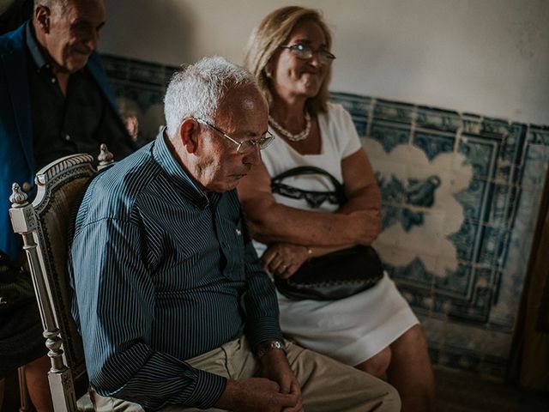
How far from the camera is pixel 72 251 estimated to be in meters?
1.27

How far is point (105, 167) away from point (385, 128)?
1229 millimetres

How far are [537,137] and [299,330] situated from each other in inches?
45.4

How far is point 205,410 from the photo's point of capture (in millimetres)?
1344

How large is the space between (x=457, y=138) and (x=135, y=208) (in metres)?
1.44

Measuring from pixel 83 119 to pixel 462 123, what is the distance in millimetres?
1453

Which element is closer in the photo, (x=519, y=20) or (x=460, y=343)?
(x=519, y=20)

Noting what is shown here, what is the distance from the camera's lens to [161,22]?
100 inches

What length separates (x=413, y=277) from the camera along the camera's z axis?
8.11 ft

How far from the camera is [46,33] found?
6.72 feet

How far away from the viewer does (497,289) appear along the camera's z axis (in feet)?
7.74

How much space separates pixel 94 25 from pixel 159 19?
1.68 ft

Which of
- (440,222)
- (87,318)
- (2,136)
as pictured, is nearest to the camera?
(87,318)

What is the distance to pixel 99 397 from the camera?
54.6 inches

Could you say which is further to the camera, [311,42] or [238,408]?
[311,42]

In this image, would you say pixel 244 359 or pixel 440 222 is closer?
pixel 244 359

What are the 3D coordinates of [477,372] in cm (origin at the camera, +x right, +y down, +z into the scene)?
(86, 71, 249)

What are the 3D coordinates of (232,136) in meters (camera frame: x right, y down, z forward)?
(-0.09, -0.15, 1.30)

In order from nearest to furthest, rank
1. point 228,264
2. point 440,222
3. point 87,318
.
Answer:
1. point 87,318
2. point 228,264
3. point 440,222

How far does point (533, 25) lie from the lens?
2074mm

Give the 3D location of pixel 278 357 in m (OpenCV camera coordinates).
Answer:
(0.01, 0.39, 1.50)

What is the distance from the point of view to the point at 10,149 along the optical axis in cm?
193

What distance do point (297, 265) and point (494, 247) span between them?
37.0 inches
